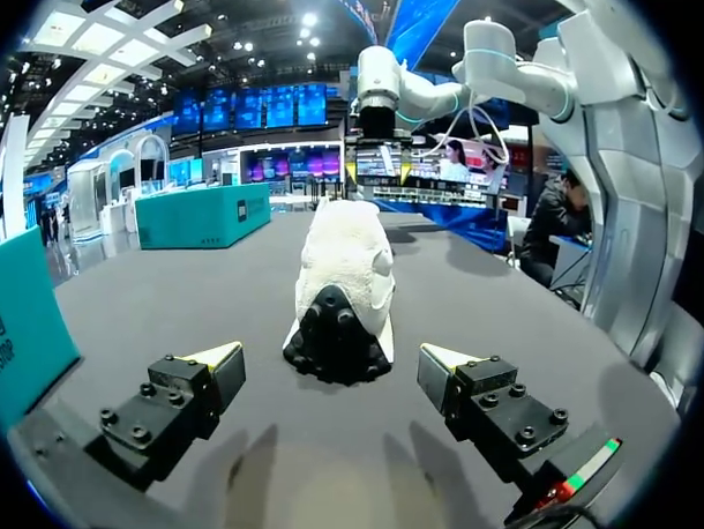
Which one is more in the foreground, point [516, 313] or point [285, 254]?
point [516, 313]
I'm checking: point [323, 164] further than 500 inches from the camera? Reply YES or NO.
NO.
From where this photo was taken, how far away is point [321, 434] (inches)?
4.9
